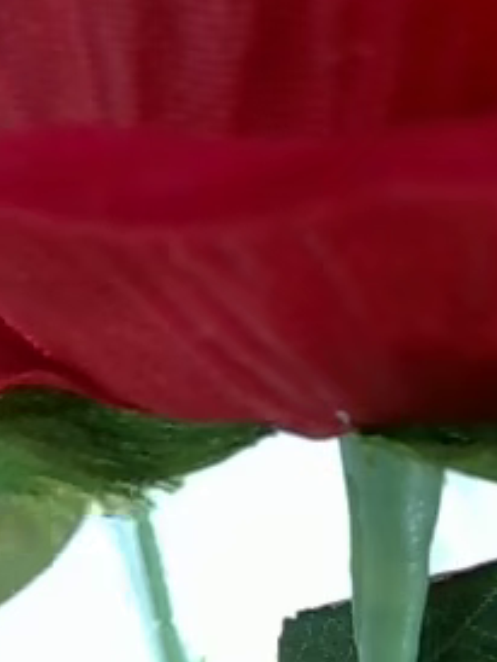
How far off is the spot at [141, 588] from whoever took this picture (cm)? Just the number.
=> 25.4
Tell me the distance from the camera to the spot at [227, 547]. [cm] Just the number.
=> 25.8
Could you work out the distance between the spot at [206, 477] and the spot at [271, 614] (cm)? Just the number.
=> 4.4
How far off is the spot at [201, 530] from whoever took this picture (cm)? Just the number.
=> 25.6
what is distance between the spot at [18, 539] and the spot at [278, 460]
[cm] Just the number.
=> 7.2
